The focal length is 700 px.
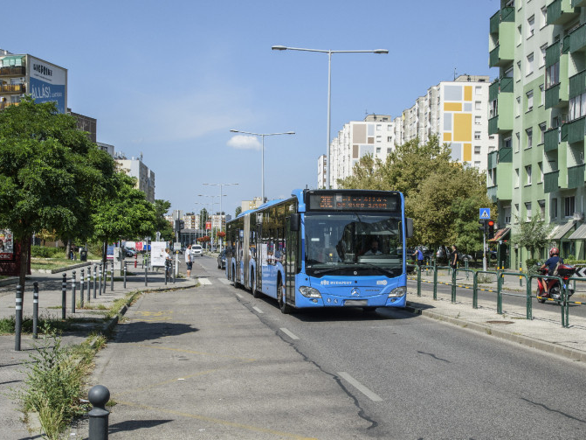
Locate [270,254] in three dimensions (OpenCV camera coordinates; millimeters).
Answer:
(-655, 1010, 20317)

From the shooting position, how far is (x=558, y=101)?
1664 inches

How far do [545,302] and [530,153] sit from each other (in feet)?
112

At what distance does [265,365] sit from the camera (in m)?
9.91

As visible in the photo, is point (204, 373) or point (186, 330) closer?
point (204, 373)

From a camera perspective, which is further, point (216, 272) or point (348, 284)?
point (216, 272)

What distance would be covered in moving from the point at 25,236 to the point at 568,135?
3518 cm

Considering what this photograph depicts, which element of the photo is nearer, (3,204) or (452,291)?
(3,204)

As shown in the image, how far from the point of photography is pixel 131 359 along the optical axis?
10626mm

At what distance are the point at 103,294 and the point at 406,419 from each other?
19.9 metres

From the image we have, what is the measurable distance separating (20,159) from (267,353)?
4966 millimetres

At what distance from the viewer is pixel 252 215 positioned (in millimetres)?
24870

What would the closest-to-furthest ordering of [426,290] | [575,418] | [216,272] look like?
[575,418] < [426,290] < [216,272]

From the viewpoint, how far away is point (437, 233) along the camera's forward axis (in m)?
50.1

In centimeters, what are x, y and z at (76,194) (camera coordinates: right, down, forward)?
(-362, -42, 1177)

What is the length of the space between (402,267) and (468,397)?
845 cm

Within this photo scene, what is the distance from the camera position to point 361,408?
713cm

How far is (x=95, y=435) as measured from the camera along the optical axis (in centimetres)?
410

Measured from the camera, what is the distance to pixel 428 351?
1119cm

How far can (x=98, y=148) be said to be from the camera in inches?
515

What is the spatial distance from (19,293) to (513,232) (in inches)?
1681

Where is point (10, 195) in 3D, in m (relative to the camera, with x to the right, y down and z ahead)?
(-4.38, -0.38, 10.94)

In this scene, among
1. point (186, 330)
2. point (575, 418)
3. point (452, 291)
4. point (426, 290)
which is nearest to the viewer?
point (575, 418)
